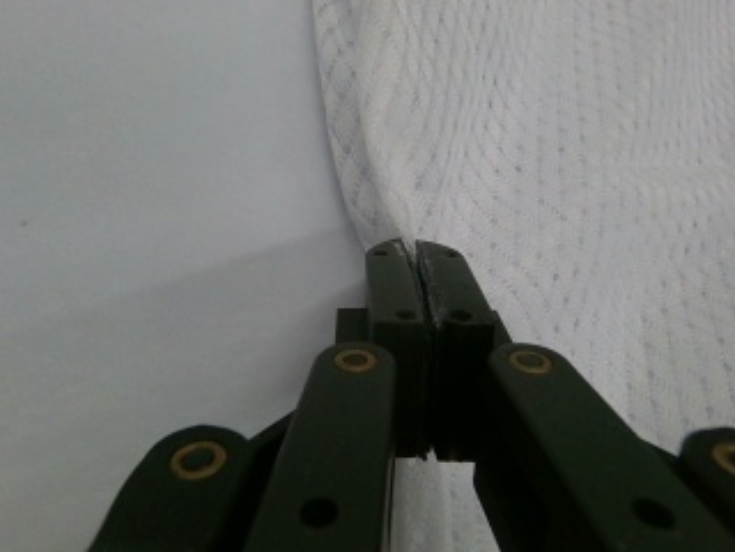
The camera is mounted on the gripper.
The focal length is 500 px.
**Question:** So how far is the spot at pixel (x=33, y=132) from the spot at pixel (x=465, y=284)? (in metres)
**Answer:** 0.097 m

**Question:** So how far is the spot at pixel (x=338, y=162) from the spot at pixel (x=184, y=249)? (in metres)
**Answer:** 0.040 m

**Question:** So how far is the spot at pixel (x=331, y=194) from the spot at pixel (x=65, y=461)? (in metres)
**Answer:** 0.074 m

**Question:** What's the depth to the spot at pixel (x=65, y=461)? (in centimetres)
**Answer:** 9.2 cm

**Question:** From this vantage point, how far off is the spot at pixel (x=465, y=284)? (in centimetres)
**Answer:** 9.0 cm

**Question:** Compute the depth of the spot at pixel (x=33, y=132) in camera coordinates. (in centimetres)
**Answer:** 10.6 cm

